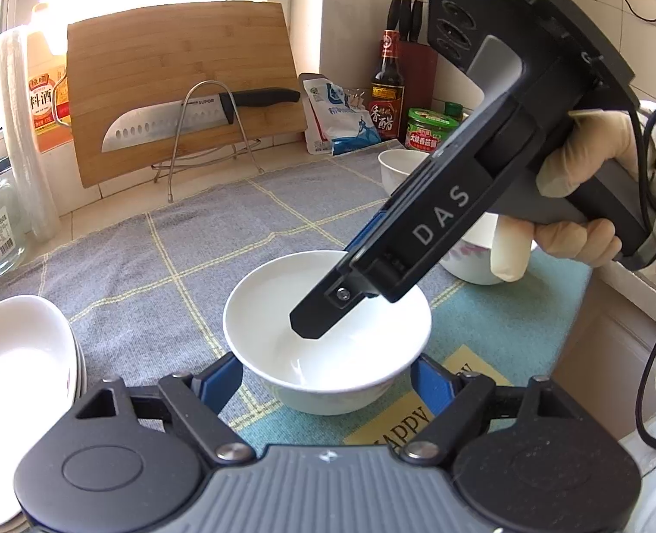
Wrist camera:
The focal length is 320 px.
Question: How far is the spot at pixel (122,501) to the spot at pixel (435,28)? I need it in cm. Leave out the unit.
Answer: 20.9

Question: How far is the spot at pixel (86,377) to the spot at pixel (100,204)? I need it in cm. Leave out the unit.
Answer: 32.8

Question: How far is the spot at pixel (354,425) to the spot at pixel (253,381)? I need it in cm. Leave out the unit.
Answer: 7.0

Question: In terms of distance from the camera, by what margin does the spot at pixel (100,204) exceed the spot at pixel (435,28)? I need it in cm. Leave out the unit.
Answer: 26.4

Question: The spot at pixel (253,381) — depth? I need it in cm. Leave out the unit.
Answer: 19.3

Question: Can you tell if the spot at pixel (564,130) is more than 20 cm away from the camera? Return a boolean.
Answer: False

